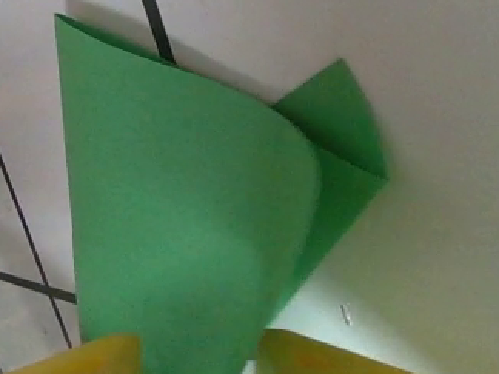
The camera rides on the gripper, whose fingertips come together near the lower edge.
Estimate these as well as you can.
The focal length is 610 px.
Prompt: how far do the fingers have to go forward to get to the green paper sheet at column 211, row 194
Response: Looks like 24 mm.

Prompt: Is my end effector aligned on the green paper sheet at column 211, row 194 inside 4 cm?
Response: yep

